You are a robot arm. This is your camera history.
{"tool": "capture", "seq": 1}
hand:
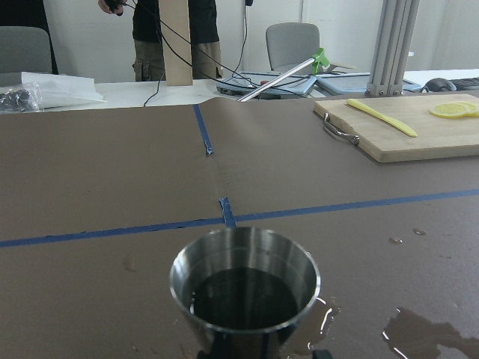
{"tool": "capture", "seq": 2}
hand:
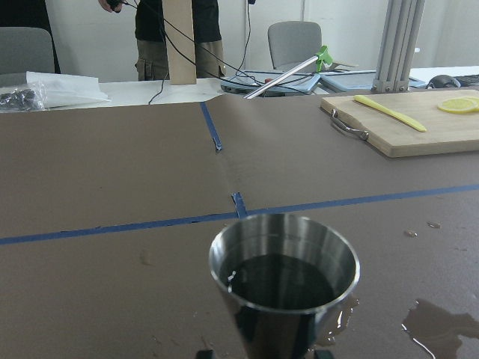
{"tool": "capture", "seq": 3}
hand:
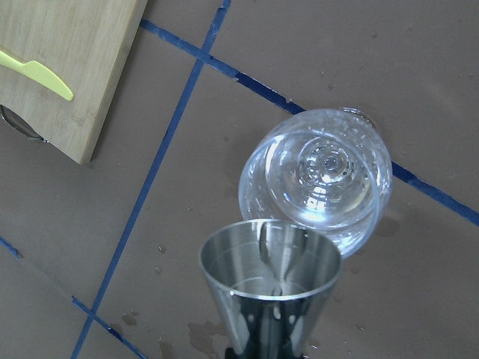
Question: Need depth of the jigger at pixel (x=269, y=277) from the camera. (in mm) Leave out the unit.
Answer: 212

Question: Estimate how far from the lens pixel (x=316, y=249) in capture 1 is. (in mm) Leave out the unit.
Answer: 302

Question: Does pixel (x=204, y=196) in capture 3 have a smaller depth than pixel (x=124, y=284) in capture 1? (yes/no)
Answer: No

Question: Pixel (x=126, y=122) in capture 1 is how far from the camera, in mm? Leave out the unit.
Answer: 595

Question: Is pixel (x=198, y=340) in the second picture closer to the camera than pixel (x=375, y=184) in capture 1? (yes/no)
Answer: Yes

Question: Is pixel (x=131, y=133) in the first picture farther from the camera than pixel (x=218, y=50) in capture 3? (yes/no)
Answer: Yes

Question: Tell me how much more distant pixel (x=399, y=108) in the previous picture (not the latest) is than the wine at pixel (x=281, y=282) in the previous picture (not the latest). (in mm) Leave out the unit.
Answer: 449

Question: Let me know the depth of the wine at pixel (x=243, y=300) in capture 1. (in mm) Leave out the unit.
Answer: 138

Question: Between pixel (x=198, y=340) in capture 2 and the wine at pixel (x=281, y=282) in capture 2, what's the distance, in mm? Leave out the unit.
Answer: 110

